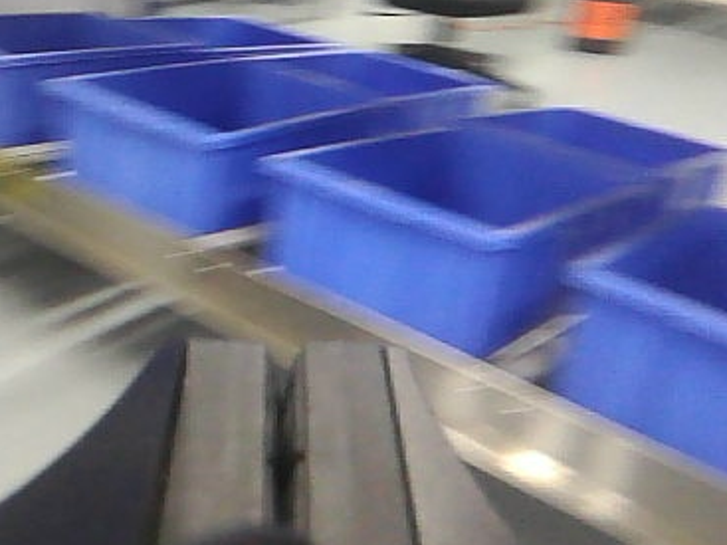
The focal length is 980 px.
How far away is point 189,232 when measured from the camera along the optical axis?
1.412 metres

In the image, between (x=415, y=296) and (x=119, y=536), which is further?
(x=415, y=296)

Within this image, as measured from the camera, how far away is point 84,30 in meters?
1.995

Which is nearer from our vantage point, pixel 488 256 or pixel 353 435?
pixel 353 435

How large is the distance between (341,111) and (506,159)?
0.269 m

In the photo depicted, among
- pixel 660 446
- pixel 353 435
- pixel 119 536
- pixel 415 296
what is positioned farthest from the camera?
pixel 415 296

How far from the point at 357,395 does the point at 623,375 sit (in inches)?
36.07

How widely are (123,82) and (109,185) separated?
0.217 m

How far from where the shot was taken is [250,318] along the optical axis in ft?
4.316

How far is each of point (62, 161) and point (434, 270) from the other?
0.737m

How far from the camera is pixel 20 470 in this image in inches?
59.55

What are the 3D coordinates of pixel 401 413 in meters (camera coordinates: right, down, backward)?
(0.004, 0.015, -0.110)

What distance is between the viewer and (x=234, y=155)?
138.1 centimetres

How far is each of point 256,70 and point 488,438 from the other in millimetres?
1003

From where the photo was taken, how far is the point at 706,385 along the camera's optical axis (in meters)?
0.955

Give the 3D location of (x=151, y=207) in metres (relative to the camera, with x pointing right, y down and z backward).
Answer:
(-0.319, -0.098, -1.448)

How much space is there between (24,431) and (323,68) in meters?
0.934

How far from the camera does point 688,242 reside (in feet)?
4.340

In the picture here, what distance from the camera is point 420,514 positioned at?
0.093m

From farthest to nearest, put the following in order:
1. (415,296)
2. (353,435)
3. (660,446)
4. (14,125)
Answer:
(14,125) > (415,296) > (660,446) > (353,435)

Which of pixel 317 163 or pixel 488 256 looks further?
pixel 317 163

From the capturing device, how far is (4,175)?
5.292 feet

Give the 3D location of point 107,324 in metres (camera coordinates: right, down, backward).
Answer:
(-0.504, 0.103, -1.903)
